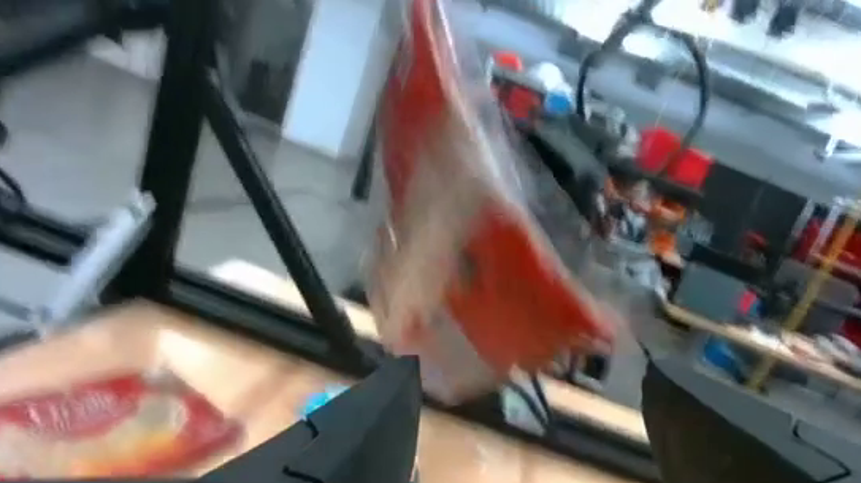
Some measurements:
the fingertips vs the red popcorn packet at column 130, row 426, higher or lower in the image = Higher.
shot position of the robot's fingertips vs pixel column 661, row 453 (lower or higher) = Higher.
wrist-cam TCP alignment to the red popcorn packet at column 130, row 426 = Left: 246 mm / down: 152 mm.
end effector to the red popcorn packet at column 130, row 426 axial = 190 mm.
